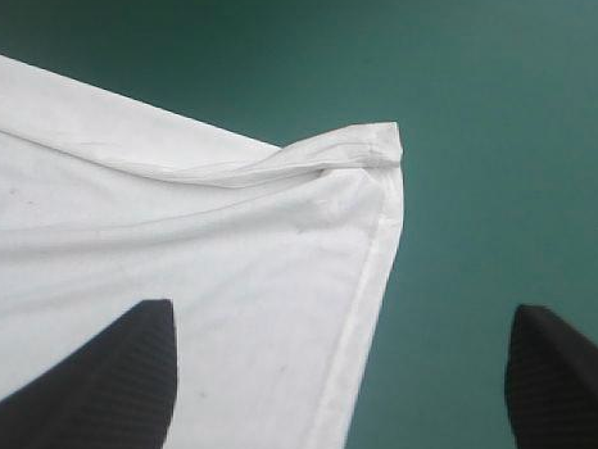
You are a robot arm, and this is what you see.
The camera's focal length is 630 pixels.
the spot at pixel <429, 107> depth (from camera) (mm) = 492
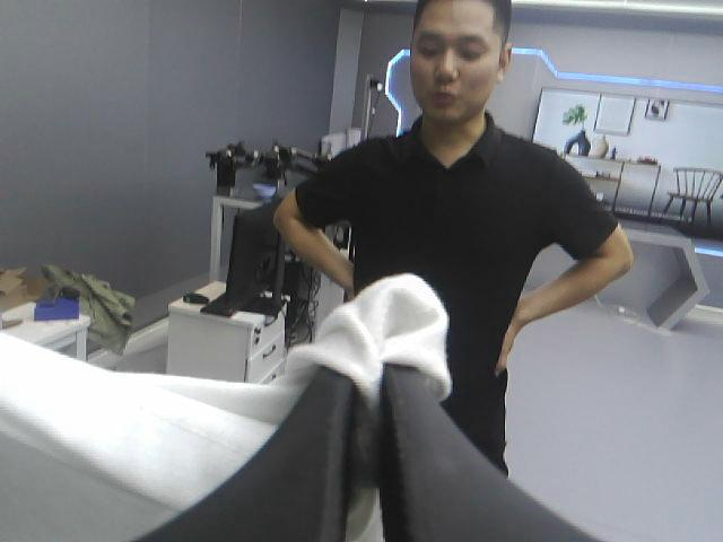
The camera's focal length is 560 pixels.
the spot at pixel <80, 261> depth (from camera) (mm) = 3082
